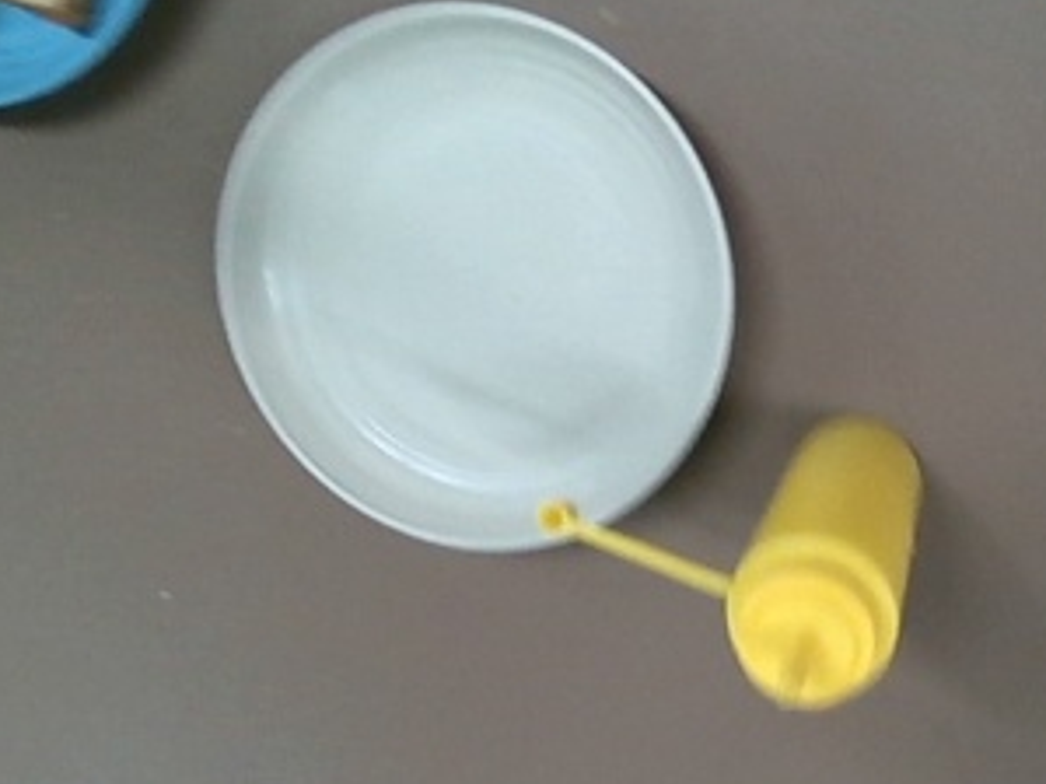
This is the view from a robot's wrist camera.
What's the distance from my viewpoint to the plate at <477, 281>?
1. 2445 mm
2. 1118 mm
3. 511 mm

3

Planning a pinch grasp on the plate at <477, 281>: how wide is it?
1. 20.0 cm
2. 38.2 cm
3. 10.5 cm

1

